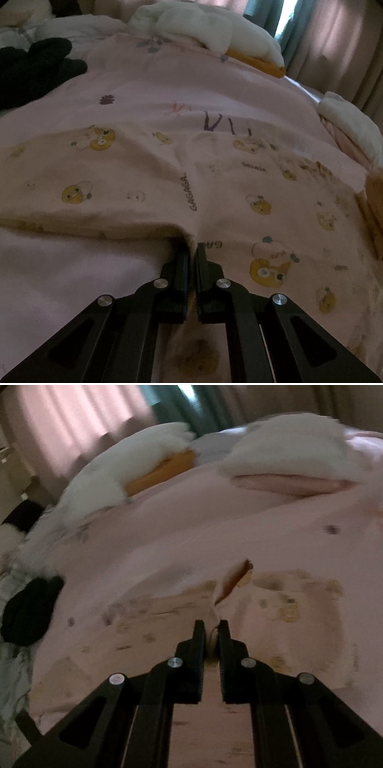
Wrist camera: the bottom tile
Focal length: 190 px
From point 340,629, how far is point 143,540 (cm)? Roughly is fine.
42 centimeters
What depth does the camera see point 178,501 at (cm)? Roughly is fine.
41 centimeters
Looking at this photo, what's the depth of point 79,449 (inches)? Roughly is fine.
35 inches
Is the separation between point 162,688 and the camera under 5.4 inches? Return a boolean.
True
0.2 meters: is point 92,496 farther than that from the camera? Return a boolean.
True
